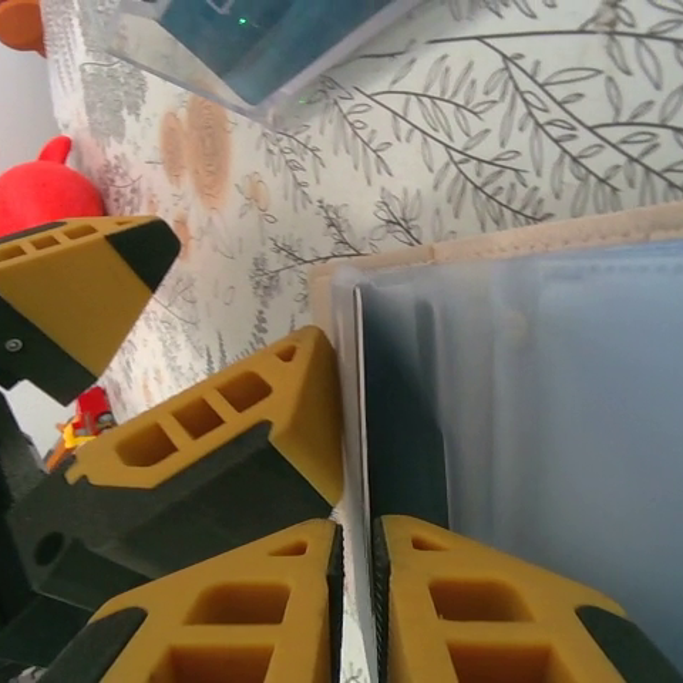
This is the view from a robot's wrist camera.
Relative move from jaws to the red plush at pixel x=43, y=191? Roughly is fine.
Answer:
Left by 8 inches, up by 0 inches, forward by 11 inches
